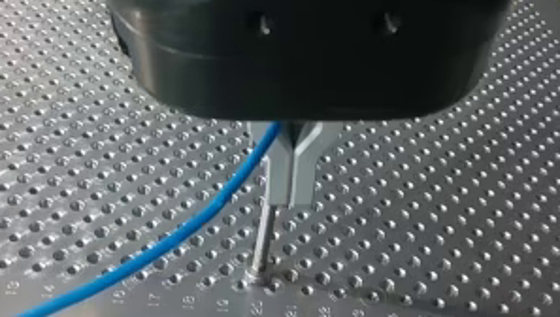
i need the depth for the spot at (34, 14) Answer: 53.0 cm.
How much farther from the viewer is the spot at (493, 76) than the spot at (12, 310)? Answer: 25.3 cm.
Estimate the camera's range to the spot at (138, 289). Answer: 32.9 cm.
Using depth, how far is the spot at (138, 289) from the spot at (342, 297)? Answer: 12.2 cm.
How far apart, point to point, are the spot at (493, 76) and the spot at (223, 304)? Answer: 36.6 cm.
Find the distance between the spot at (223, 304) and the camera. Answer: 33.1 cm.
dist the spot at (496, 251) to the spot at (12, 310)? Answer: 30.5 cm.
